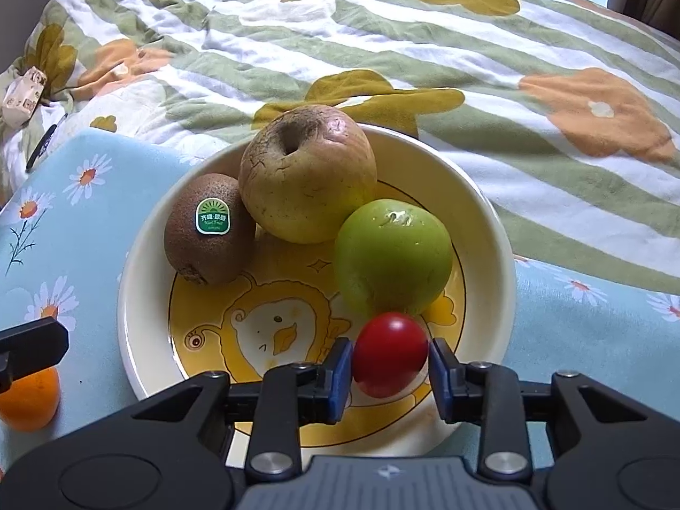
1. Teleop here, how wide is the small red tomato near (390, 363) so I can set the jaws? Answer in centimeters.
2.4 centimeters
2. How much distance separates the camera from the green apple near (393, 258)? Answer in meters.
0.165 meters
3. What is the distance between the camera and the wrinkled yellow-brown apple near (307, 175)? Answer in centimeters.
17.3 centimeters
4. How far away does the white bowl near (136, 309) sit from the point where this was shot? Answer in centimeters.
17.3 centimeters
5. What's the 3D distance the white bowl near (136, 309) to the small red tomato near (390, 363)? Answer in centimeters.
13.7 centimeters
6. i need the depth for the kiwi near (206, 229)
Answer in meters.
0.184 meters
